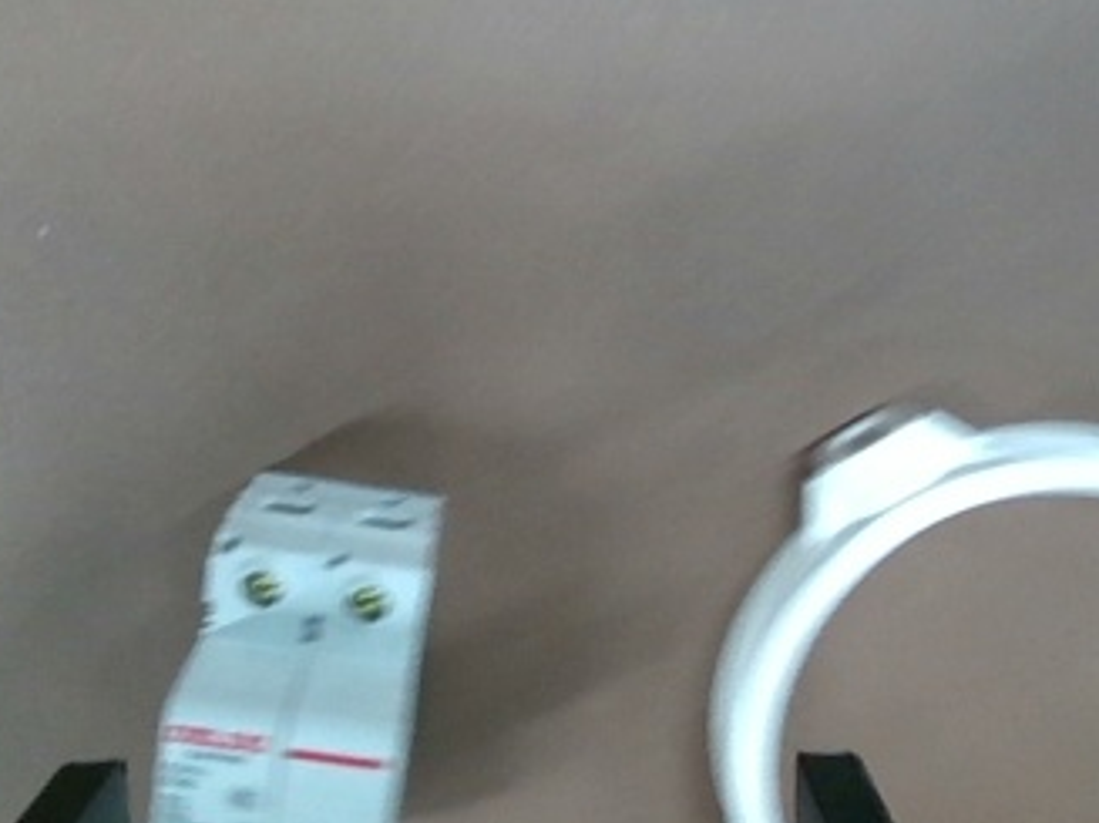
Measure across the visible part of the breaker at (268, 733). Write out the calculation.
Real size ~ 3.7 cm
Edges: (161, 718), (404, 754)
Size in pixels = sqrt((404 - 161)**2 + (754 - 718)**2) = 246 px
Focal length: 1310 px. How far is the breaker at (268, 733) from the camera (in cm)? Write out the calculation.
Depth = focal length * real size / size in pixels = 1310 * 3.7 / 246 = 19.7 cm
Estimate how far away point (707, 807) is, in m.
0.269
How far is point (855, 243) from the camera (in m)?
0.244
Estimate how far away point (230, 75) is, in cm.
23.4
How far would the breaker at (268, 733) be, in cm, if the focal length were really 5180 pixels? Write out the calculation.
Depth = focal length * real size / size in pixels = 5180 * 3.7 / 246 = 77.9 cm
